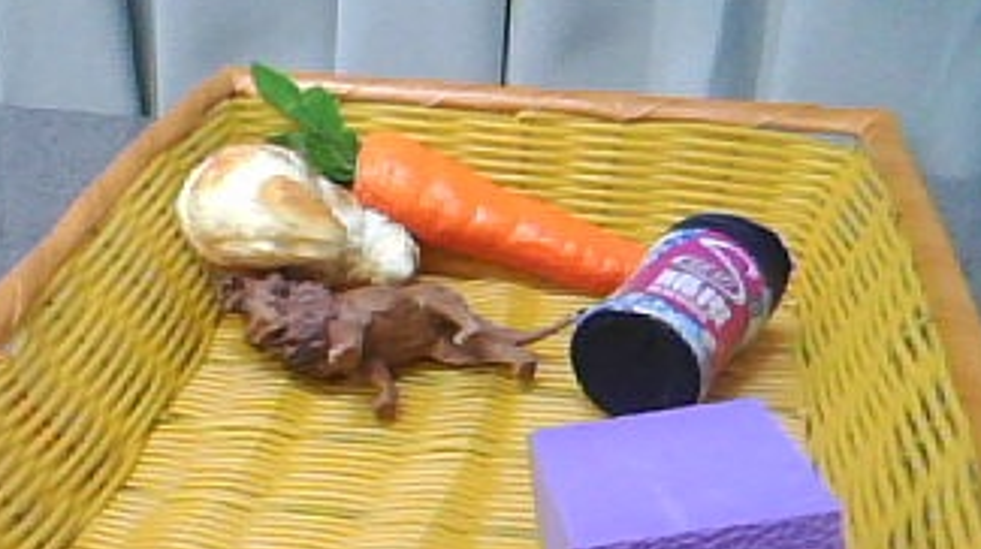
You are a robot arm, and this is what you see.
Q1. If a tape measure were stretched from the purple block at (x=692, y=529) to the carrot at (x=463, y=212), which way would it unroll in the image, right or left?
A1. left

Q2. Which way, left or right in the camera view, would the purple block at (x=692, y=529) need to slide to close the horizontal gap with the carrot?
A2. left

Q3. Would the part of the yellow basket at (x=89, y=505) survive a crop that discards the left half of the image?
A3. no

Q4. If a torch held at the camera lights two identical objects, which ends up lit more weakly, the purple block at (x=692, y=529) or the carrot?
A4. the carrot

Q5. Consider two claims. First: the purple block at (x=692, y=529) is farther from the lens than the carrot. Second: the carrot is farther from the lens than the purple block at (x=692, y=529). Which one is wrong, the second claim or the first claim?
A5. the first claim

